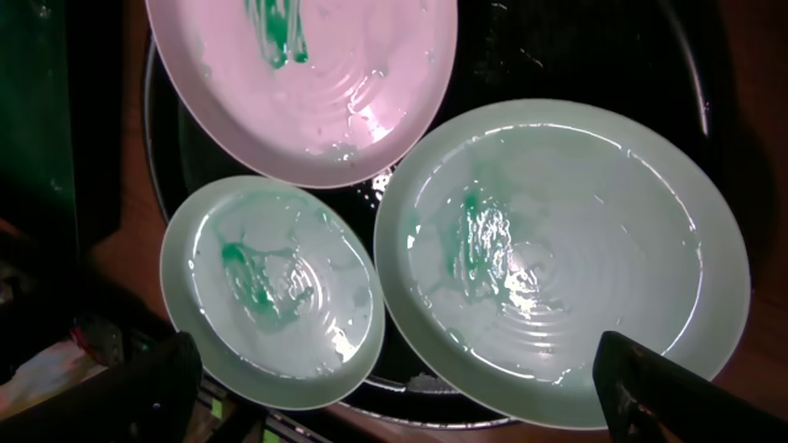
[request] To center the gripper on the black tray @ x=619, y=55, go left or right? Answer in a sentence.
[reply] To grasp the black tray @ x=619, y=55, the jaws have to slide right.
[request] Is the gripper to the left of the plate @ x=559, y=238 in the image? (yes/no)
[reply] yes
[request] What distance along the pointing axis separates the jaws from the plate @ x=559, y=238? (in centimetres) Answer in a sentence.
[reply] Ignoring sideways offset, the plate @ x=559, y=238 is ahead of the fingertips along the gripper's pointing direction by 12.4 centimetres.
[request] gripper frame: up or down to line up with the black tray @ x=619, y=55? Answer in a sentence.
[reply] In the gripper frame, pointing straight at the black tray @ x=619, y=55 requires the gripper to move up.
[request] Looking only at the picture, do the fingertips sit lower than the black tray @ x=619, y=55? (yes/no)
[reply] Yes.
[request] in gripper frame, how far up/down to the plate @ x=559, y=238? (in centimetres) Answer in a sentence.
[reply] The up/down move of the end effector in its own frame that lines it up with the plate @ x=559, y=238 is 2.9 centimetres down.
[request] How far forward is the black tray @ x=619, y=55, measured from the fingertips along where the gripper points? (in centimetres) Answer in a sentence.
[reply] Along where the gripper points, the separation between its tips and the black tray @ x=619, y=55 is 13.4 centimetres.
